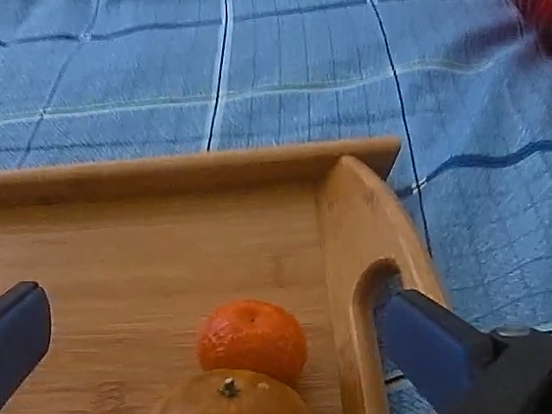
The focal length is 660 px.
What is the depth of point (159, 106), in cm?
39.6
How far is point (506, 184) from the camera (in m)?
0.293
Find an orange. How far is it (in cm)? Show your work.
Pixel: (245, 334)
Endpoints: (199, 330), (306, 348)
Apparent span = √((306 - 199)² + (348 - 330)²) = 109 px
True span ≈ 3.7 cm
Distance = focal length × true span / apparent span = 660 × 3.7 / 109 = 22.4 cm
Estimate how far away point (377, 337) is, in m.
0.235
